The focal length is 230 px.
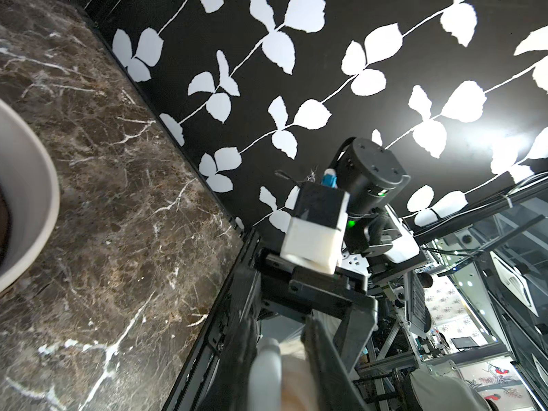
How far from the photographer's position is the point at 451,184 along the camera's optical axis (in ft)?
2.19

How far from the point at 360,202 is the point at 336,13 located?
0.57 metres

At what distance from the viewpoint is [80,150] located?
0.42 m

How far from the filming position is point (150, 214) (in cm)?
48.9

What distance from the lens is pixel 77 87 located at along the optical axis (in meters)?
0.47

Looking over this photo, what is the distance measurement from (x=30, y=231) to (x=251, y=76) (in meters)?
0.60

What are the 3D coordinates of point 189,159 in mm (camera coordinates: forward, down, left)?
(730, -137, 262)

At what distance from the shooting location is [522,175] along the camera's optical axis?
2.049 ft

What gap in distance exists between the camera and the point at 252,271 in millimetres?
201

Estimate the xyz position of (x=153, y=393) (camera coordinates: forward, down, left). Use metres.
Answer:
(0.355, 0.260, 0.178)

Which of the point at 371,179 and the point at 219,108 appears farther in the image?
the point at 219,108

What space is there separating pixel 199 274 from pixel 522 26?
3.009 ft

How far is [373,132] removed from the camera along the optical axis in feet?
2.14

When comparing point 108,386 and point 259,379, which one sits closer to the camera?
point 259,379

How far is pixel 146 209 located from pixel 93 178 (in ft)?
0.33

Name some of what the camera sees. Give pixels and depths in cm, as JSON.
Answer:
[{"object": "ceramic pot", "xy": [35, 167], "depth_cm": 20.6}]

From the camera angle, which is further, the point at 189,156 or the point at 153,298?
the point at 189,156

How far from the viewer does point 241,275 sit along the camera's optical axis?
198 mm
